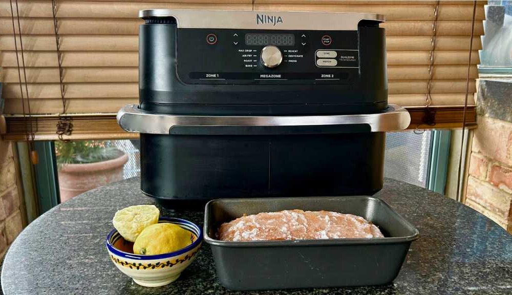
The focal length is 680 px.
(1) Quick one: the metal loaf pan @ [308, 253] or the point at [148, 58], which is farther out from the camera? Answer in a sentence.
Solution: Ranking the point at [148, 58] and the metal loaf pan @ [308, 253] by depth, the farther comes out as the point at [148, 58].
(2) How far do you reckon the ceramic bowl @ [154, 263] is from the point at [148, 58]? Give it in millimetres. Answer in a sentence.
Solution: The straight-line distance between the ceramic bowl @ [154, 263] and the point at [148, 58] is 382 mm.
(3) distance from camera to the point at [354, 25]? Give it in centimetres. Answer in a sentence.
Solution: Looking through the camera, the point at [354, 25] is about 114.8 cm away.
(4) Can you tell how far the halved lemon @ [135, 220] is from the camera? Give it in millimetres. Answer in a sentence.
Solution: The range from the camera to the halved lemon @ [135, 220] is 1003 mm.
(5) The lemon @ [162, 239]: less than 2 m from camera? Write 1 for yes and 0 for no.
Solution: 1
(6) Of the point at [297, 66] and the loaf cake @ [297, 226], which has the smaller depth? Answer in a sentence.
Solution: When the point at [297, 66] and the loaf cake @ [297, 226] are compared by distance to the camera, the closer is the loaf cake @ [297, 226].
